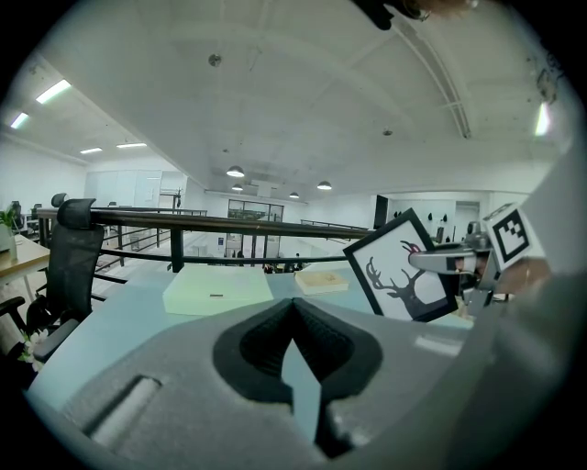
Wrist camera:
- Please report the distance between the lens and the surface at (391, 204). Use metres. Just the number.
= 4.89
- What's the depth to the dark railing at pixel (229, 220)? Use metres. Just the number.
= 0.68
- Judging from the image, how far is the dark railing at pixel (229, 220) from the surface at (227, 186)? Use metres. Just the number.
= 5.94
- What's the distance to the surface at (331, 160) from the camera position? Use metres. Just the number.
= 4.48
- How far is the surface at (286, 195) from where the picture was taken? Use metres. Just the number.
= 6.91
- Could you tell me how far apart the surface at (331, 160) and the surface at (290, 251) really are? Use metres. Just the number.
= 4.45
- camera distance: the surface at (279, 293) less than the surface at (191, 173)? Answer yes or no.
= Yes
- What's the range from the camera to the surface at (227, 186)? Use metres. Just the number.
= 5.68
